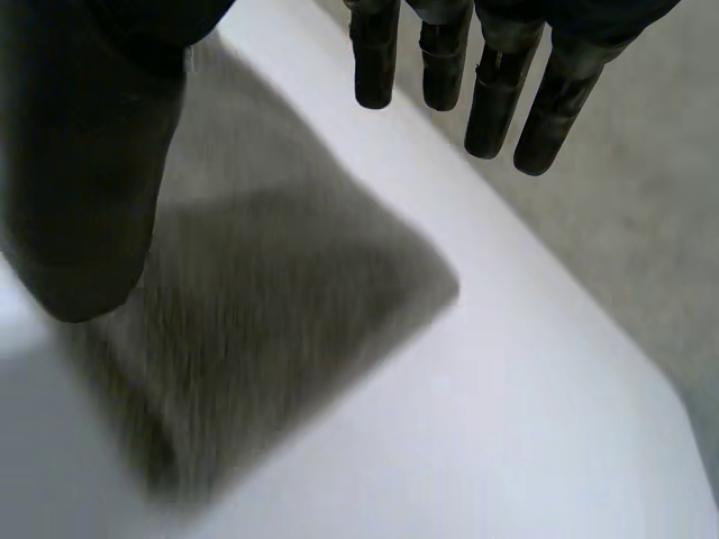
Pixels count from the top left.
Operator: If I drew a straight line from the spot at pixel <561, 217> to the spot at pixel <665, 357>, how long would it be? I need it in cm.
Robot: Somewhere around 25.0 cm.
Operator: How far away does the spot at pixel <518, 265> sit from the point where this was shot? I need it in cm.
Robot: Looks like 51.4 cm.
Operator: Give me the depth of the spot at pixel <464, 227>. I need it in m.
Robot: 0.475 m, roughly.
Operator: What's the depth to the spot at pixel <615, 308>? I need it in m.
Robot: Close to 0.642 m.
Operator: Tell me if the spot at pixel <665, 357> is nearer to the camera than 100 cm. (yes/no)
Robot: yes
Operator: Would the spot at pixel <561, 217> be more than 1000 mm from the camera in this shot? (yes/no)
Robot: no
